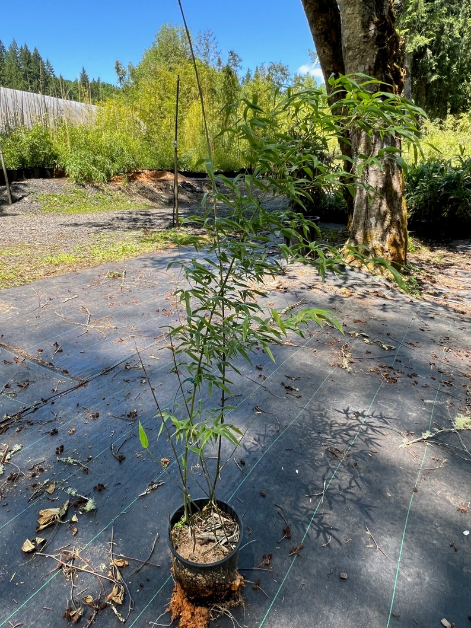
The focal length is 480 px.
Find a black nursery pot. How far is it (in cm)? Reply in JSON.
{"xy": [209, 572], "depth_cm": 98.1}
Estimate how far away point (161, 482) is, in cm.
123.0
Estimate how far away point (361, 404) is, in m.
1.499
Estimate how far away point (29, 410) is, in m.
1.437
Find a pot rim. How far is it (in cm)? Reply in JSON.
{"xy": [224, 509], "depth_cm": 107.2}
